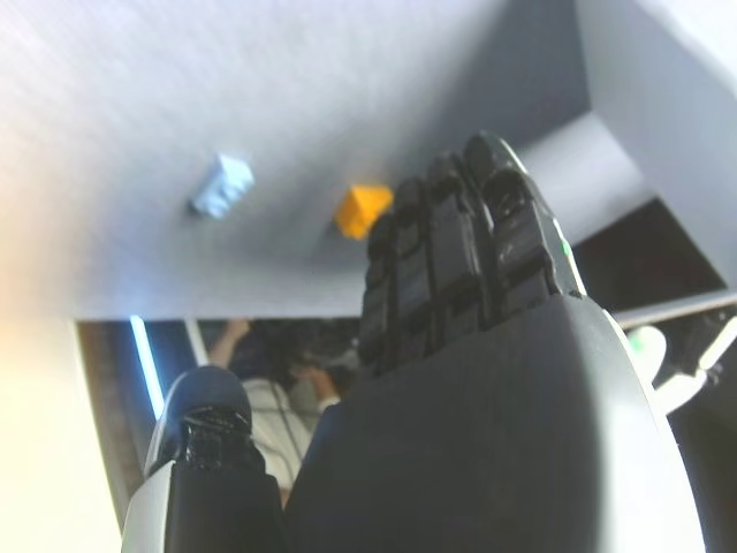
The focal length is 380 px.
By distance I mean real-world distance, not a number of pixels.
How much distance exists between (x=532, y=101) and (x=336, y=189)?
0.14m

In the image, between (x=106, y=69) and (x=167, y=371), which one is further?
(x=167, y=371)

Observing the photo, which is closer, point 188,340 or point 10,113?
point 10,113

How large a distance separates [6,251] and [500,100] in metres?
0.28

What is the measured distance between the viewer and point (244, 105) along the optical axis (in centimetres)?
16.8

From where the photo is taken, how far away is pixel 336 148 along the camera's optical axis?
0.710 feet

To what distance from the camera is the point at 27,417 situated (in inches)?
15.03

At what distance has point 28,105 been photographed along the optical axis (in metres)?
0.13

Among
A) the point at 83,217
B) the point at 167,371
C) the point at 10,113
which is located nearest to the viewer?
the point at 10,113

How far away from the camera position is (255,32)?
0.465ft

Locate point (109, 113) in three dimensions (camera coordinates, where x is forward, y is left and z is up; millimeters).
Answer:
(145, 111, 70)

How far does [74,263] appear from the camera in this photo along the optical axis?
211 millimetres

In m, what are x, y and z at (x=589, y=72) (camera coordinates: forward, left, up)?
(0.249, -0.129, 0.147)

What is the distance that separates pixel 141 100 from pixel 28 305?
169 mm

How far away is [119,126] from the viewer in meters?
0.15

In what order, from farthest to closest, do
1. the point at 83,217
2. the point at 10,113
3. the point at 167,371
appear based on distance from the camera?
1. the point at 167,371
2. the point at 83,217
3. the point at 10,113

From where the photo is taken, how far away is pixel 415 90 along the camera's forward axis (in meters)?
0.20

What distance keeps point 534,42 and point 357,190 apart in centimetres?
13.2

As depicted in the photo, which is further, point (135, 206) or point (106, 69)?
point (135, 206)

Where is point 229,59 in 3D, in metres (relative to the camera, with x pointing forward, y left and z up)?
(0.147, 0.064, 0.091)

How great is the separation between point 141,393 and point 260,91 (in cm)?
45.8

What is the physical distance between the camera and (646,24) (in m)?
0.14

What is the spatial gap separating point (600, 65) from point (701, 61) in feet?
0.37
